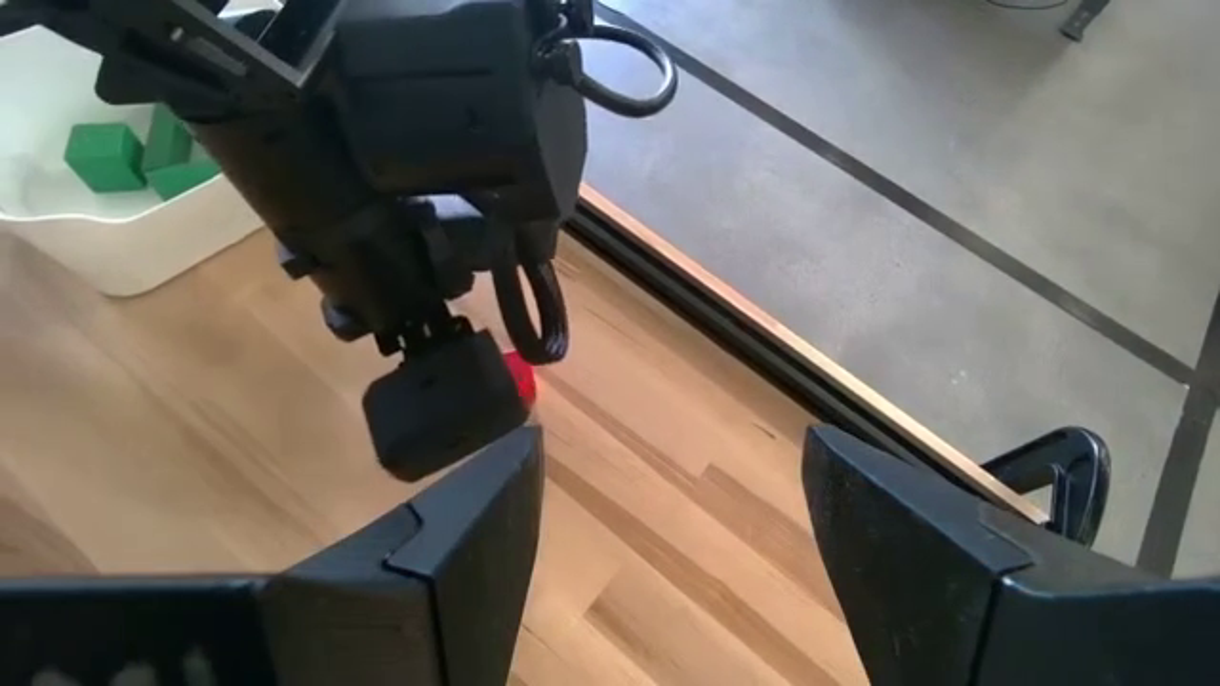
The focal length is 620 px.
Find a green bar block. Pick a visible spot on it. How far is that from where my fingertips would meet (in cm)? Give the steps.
Where the fingertips would meet: at (683, 449), depth ≈ 10.9 cm
Green bar block: at (103, 153), depth ≈ 37.9 cm
Ahead = object depth − fingertip depth = 37.9 − 10.9 = 27.0 cm
Right of the fingertips ≈ -33.3 cm
Down from the fingertips ≈ -13.7 cm
Total distance = √(ahead² + right² + down²) = √(27.0² + (-33.3)² + (-13.7)²) = 45.0 cm
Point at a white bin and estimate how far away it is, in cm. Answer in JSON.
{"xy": [128, 239], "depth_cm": 34.1}
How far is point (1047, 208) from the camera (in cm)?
183.4
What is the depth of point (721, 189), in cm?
168.3
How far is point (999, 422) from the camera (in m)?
1.44
